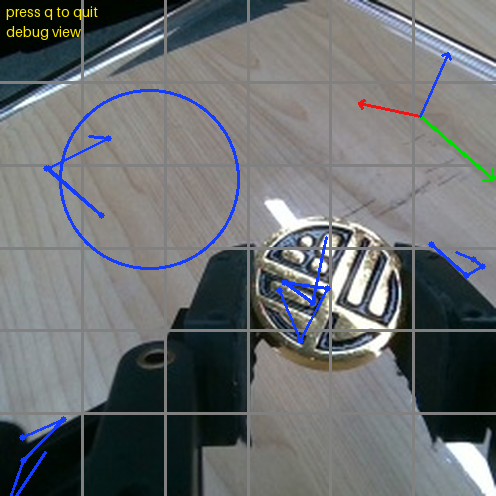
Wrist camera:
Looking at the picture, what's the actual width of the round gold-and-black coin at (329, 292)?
3.0 centimetres.
